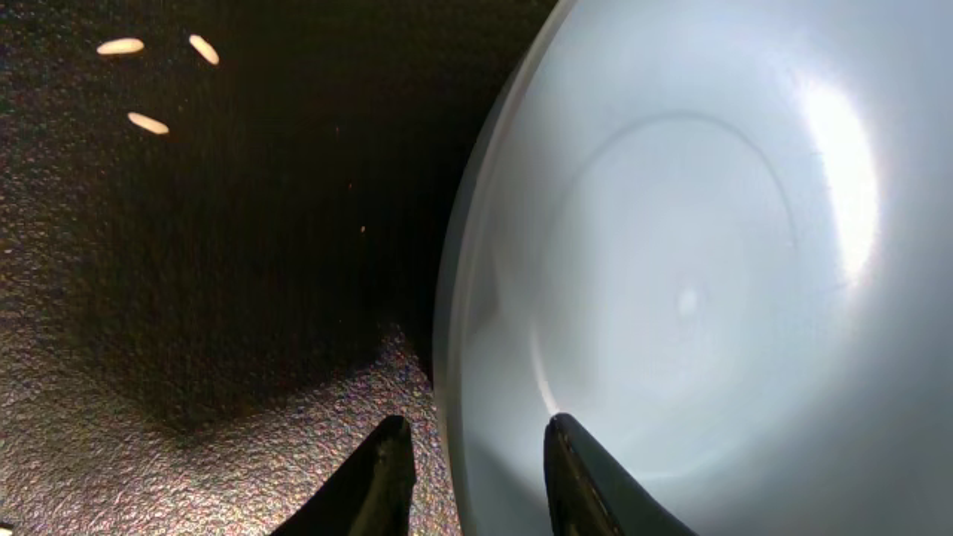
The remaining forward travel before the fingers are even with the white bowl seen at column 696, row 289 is 0.067 m.
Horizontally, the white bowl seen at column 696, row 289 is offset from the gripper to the right.
